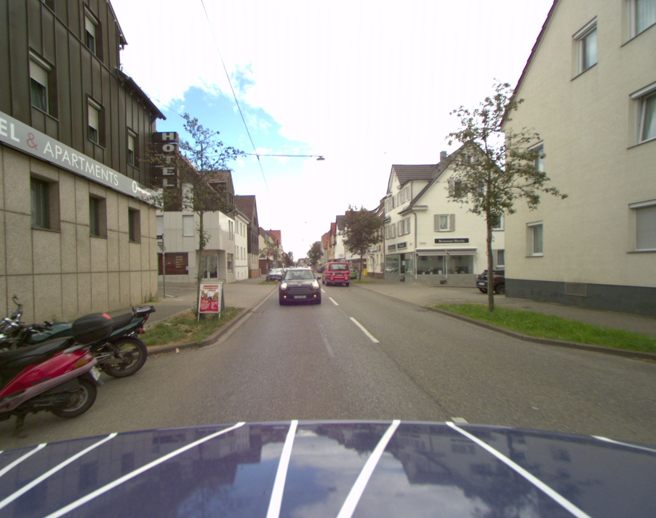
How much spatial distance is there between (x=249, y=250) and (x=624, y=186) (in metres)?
36.1

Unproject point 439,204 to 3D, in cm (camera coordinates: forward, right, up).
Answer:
(2587, 884, 435)

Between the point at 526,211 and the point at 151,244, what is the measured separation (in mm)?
15638

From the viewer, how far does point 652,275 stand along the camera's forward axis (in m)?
8.84

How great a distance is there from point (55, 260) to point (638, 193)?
616 inches

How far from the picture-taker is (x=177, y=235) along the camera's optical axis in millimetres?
23673

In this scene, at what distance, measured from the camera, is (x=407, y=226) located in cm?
2762

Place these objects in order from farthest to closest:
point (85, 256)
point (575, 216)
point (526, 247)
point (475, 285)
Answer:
point (475, 285), point (526, 247), point (575, 216), point (85, 256)

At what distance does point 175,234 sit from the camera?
23648mm

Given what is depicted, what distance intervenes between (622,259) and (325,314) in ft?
28.3

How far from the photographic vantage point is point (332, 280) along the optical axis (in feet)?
74.9

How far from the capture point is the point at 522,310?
10.0 metres

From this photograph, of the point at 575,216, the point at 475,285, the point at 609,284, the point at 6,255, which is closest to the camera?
the point at 6,255

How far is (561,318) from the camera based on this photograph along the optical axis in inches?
338

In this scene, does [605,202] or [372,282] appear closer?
[605,202]

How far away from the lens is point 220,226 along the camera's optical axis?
79.3ft

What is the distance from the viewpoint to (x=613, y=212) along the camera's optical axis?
9831 mm

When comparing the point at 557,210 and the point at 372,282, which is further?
the point at 372,282

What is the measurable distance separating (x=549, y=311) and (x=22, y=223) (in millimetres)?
14454

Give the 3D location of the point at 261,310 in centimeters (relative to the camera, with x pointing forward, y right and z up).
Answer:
(1179, -273, -205)

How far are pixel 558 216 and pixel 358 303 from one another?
25.3 feet

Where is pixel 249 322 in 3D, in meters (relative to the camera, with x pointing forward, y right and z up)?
(9.23, -2.52, -2.00)

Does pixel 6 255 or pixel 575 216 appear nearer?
pixel 6 255
